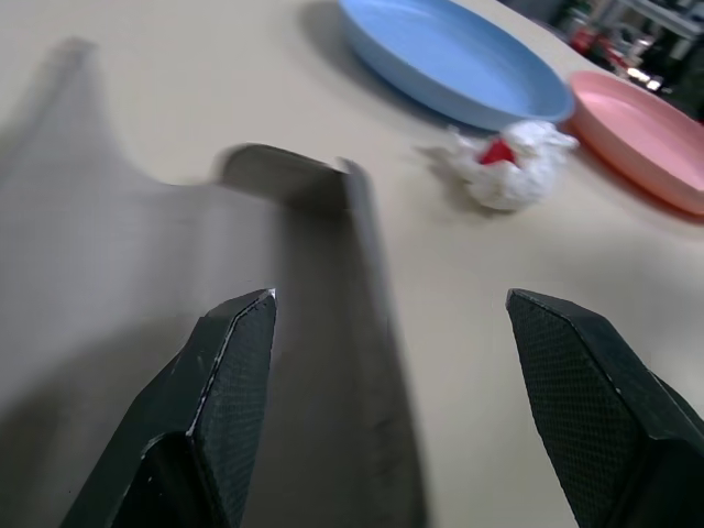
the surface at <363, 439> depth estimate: 12.0 centimetres
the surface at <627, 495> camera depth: 6.1 centimetres
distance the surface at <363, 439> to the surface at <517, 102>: 30.6 centimetres
